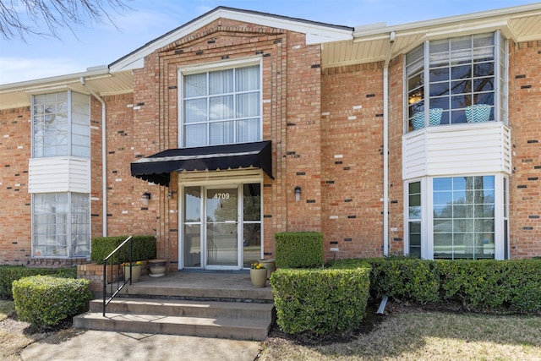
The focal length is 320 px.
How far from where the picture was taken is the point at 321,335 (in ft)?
15.5

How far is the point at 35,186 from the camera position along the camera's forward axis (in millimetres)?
9352

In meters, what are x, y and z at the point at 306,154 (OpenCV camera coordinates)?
(0.79, -0.58, 7.08)

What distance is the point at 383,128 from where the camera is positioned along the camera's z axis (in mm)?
7516

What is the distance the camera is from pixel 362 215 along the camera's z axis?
24.7 feet

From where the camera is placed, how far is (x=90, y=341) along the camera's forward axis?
501cm

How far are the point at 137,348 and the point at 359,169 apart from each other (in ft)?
18.7

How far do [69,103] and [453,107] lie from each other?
32.5 ft

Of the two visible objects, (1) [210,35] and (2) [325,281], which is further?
(1) [210,35]

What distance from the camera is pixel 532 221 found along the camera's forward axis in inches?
259

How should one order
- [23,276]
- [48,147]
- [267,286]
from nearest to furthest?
1. [267,286]
2. [23,276]
3. [48,147]

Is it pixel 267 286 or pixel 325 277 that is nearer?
pixel 325 277

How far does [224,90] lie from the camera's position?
793 centimetres

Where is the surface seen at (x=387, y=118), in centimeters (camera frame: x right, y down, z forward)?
(274, -144, 750)

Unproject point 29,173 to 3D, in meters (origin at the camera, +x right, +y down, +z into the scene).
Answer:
(-7.12, -0.20, 9.46)

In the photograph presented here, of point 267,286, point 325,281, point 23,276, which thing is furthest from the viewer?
point 23,276

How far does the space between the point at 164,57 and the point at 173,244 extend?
468cm

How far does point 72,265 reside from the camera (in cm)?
902

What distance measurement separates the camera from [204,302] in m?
5.78

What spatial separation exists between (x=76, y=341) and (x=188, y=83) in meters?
5.98

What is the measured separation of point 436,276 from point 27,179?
1123 centimetres

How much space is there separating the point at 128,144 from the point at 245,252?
4.68 m

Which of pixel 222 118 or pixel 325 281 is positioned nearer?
pixel 325 281
